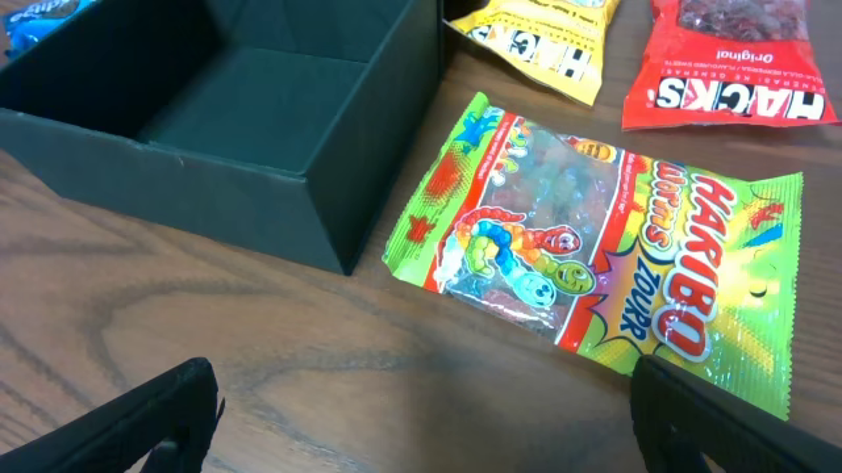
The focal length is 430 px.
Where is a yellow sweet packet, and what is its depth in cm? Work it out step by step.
Location: (545, 33)
Edges: (455, 21), (603, 52)
Size in pixels = sqrt((603 - 455)^2 + (52 - 21)^2) = 151 px
Actual size: about 10.6 cm
Depth = focal length * actual size / size in pixels = 430 * 10.6 / 151 = 30.2 cm
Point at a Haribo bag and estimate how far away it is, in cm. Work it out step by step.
Location: (624, 250)
Edges: (417, 190), (794, 297)
Size in pixels = sqrt((794 - 417)^2 + (297 - 190)^2) = 392 px
Actual size: about 18.5 cm
Depth = focal length * actual size / size in pixels = 430 * 18.5 / 392 = 20.3 cm
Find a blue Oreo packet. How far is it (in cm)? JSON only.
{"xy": [30, 24], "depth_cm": 35.3}
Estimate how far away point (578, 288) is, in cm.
19.6
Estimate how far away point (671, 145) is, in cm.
26.5
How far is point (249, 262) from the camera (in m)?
0.237
